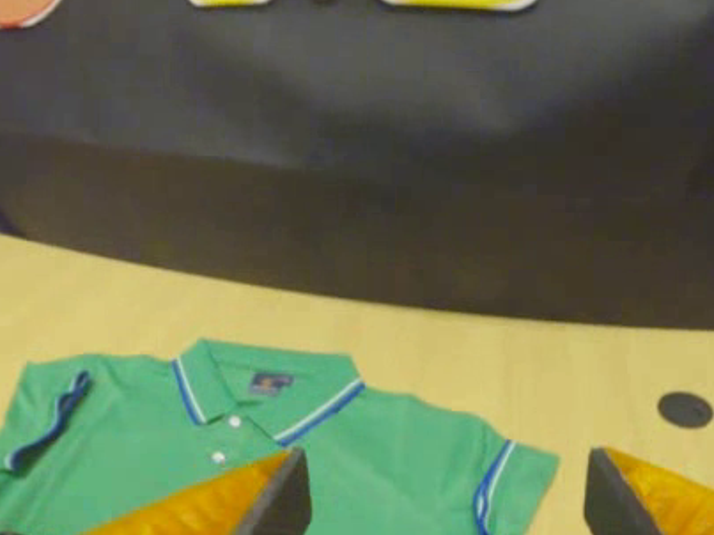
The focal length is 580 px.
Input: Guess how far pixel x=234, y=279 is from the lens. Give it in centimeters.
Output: about 65.8 cm
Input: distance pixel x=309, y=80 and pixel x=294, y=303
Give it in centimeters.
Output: about 26.3 cm
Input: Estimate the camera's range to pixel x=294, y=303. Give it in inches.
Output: about 24.5 in
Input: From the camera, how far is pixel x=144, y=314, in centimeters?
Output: about 60.5 cm
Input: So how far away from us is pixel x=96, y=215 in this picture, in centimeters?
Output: about 68.3 cm
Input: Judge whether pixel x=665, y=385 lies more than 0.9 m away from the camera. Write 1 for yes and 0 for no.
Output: 0
